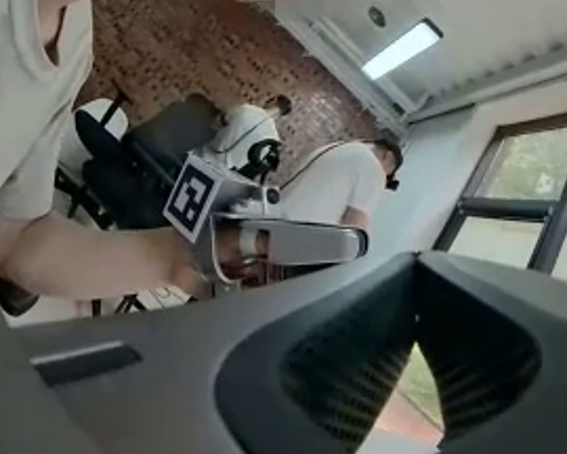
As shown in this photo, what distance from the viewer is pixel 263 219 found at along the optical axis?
0.991 ft

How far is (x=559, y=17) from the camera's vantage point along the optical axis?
43.36 inches

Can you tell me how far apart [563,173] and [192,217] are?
205.8cm

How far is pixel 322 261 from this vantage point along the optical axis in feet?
0.924

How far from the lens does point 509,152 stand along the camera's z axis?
2002 millimetres

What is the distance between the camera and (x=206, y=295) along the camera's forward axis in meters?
0.344

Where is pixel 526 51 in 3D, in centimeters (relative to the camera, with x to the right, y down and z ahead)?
(165.8, -113.9, 152.9)

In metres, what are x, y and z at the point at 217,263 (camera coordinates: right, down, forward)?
(-0.057, 0.032, 0.306)

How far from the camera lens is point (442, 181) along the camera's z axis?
225.0 cm

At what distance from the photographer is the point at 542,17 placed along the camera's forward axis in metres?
1.196

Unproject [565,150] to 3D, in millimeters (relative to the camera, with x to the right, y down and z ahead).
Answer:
(1737, -344, 1450)

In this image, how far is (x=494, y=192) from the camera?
200.2 cm

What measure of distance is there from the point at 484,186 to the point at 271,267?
2367 millimetres

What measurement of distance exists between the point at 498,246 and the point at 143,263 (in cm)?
198.2

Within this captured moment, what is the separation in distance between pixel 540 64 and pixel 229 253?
2279 millimetres

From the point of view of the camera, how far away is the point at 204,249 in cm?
30.8
